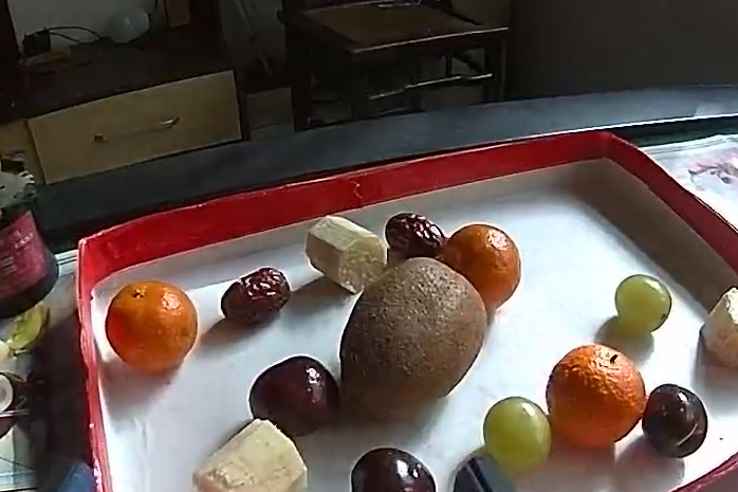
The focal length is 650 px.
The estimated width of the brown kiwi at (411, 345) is 1.7 in.
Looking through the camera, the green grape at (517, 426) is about 7.7 in away.
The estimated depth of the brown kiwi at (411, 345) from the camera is 8.2 in.
